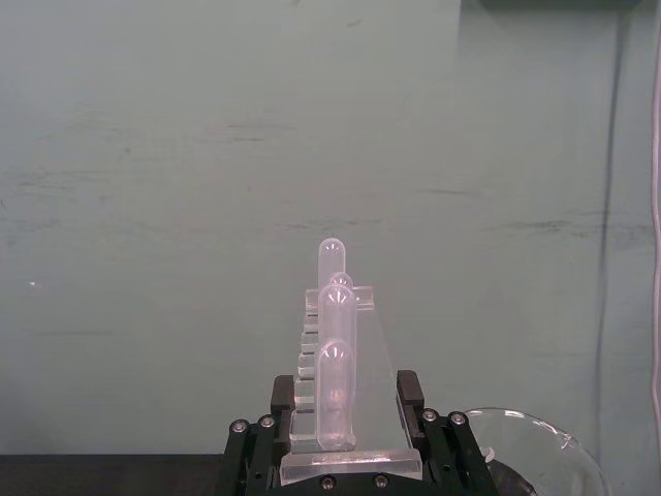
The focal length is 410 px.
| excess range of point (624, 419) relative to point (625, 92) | 18.7 centimetres. |
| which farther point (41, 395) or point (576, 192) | Point (41, 395). |
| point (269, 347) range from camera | 67.3 centimetres. |
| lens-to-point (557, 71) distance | 54.7 centimetres. |
